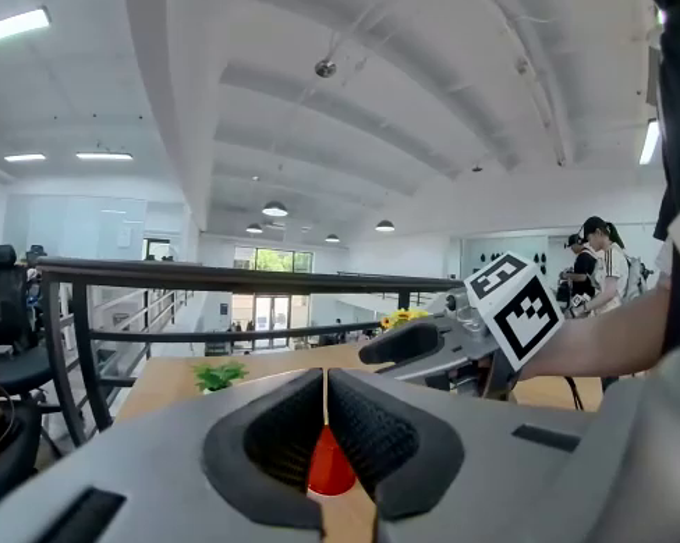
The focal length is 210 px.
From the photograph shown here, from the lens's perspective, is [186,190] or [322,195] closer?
[186,190]

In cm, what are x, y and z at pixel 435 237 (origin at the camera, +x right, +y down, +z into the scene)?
(270.0, -95.1, 571.3)

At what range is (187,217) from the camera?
3.862m

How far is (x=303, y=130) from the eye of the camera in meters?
3.487

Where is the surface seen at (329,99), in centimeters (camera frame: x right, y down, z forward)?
(-11.8, -276.6, 281.9)

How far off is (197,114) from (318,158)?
3.046m

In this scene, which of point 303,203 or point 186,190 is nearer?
point 186,190

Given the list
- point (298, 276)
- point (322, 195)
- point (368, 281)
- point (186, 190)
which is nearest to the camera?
point (298, 276)

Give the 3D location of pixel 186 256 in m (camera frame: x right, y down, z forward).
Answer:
(-3.451, -0.321, 4.036)

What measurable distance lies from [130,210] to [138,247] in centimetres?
85.9

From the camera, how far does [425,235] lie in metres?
5.865

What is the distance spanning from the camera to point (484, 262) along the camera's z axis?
18.146 feet

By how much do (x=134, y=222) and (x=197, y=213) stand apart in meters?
1.459

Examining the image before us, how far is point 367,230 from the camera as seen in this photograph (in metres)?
6.895

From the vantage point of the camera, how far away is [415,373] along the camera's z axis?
0.170 m

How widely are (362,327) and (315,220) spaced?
6.450 meters

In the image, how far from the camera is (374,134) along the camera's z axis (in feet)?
11.318

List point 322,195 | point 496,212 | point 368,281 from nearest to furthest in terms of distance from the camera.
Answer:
point 368,281
point 496,212
point 322,195

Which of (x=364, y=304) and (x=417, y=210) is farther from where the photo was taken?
(x=364, y=304)

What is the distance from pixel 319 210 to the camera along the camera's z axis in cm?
675.5

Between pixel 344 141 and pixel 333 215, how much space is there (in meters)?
3.260

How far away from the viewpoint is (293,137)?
144.38 inches

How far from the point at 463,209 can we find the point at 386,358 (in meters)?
5.744
